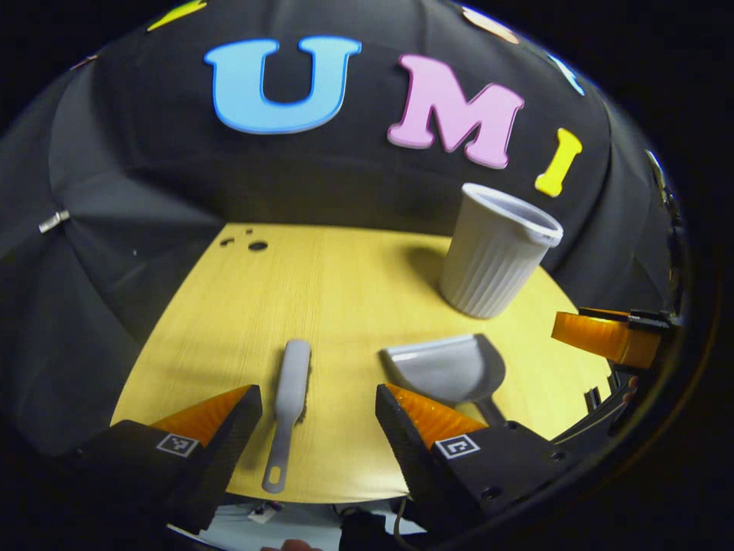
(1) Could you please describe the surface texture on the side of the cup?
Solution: The side of the cup has vertical ridges running along it.
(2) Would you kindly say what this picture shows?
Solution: A fisheye view shows a gripper with orange-and-black fingers over a light wooden table holding a cup, a small dustpan and a grey brush, with colourful letters on a dark cloth behind.
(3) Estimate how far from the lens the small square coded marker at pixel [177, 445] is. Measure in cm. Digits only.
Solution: 5.4
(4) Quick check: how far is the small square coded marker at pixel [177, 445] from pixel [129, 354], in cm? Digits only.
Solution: 52.1
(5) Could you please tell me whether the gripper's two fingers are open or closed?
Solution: The gripper's fingers are open, with a gap between them.
